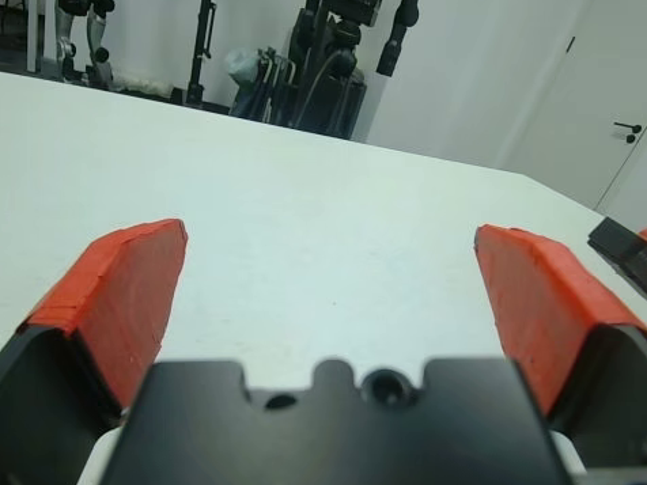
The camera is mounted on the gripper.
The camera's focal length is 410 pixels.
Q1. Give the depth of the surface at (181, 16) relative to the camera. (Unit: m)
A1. Approximately 3.15 m.

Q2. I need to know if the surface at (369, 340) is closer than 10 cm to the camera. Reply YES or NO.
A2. NO.

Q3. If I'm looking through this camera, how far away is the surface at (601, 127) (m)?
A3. Approximately 3.29 m.

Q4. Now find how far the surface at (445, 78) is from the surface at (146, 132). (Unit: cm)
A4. Approximately 355 cm.

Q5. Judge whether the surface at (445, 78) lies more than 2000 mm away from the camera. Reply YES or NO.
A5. YES.

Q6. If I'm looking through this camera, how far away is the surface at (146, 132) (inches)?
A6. Approximately 19 in.

